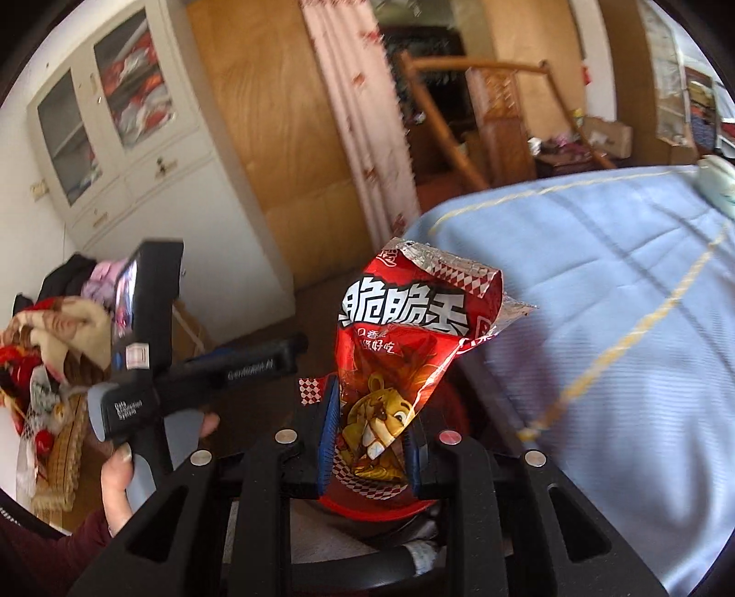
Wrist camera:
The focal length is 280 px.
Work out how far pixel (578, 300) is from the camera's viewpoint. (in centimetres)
13 cm from the camera.

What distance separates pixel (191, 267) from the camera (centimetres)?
Approximately 106 cm.

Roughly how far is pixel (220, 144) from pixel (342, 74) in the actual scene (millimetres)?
It comes to 699 mm.

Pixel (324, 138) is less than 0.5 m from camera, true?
nope

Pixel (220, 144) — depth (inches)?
Approximately 35 in.

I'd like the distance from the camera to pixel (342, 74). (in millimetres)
Approximately 1018 mm.

